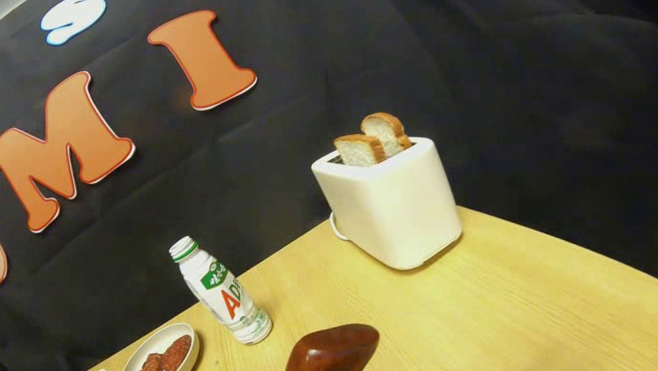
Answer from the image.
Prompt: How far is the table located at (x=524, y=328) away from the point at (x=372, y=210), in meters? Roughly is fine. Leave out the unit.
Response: 0.22

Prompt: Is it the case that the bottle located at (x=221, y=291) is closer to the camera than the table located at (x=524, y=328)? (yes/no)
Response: no

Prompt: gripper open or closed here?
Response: Can't tell, jaws aren't clearly visible

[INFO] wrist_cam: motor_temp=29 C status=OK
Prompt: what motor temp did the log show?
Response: The log shows a motor temp of 29 C.

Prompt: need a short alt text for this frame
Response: White toaster with bread and a bottle on a wooden table in front of a black backdrop with orange letters.

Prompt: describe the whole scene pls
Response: A tilted view of a light wood table against a black backdrop with big orange letters on it. A white toaster with two slices of bread sits on the table, with a white and green bottle, a small dish of reddish-brown food and a glossy brown object nearer the camera.

